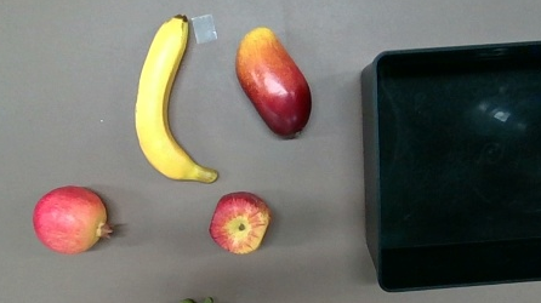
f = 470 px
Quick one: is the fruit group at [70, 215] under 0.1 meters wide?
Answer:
yes
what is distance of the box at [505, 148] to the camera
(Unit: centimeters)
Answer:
Estimated at 56 centimeters.
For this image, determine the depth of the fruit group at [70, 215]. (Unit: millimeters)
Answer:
The camera is 514 millimeters from the fruit group at [70, 215].
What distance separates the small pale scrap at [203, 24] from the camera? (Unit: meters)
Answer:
The camera is 0.54 meters from the small pale scrap at [203, 24].
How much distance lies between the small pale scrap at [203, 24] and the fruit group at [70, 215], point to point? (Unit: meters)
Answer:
About 0.26 meters, straight-line.
